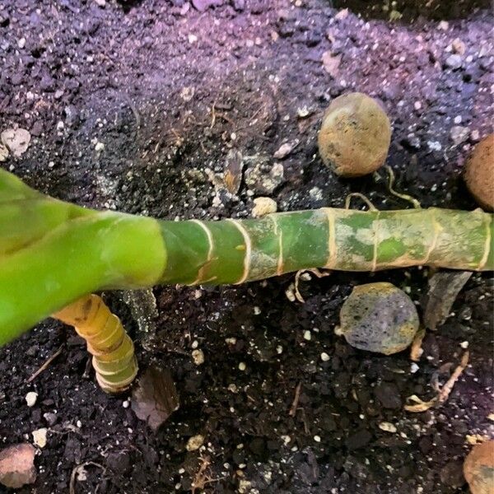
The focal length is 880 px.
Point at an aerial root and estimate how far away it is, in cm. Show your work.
Location: (395, 192)
Edges: (376, 171), (417, 208)
Apparent span = √((417 - 376)² + (208 - 171)²) = 55 px
Physical span ≈ 1.1 cm
Distance = focal length × physical span / apparent span = 880 × 1.1 / 55 = 17.6 cm
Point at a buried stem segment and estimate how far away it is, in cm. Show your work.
Location: (103, 342)
Edges: (79, 299), (128, 387)
Apparent span = √((128 - 79)² + (387 - 299)²) = 101 px
Physical span ≈ 2.0 cm
Distance = focal length × physical span / apparent span = 880 × 2.0 / 101 = 17.4 cm
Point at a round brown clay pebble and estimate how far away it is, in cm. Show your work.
Location: (354, 135)
Edges: (351, 176), (358, 93)
Apparent span = √((358 - 351)² + (176 - 93)²) = 83 px
Physical span ≈ 1.7 cm
Distance = focal length × physical span / apparent span = 880 × 1.7 / 83 = 18.0 cm
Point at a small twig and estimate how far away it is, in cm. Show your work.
Location: (440, 392)
Edges: (414, 412), (469, 356)
Apparent span = √((469 - 414)² + (412 - 356)²) = 78 px
Physical span ≈ 1.6 cm
Distance = focal length × physical span / apparent span = 880 × 1.6 / 78 = 18.1 cm
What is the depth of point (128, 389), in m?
0.194
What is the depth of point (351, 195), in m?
0.188
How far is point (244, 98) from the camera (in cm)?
19.5
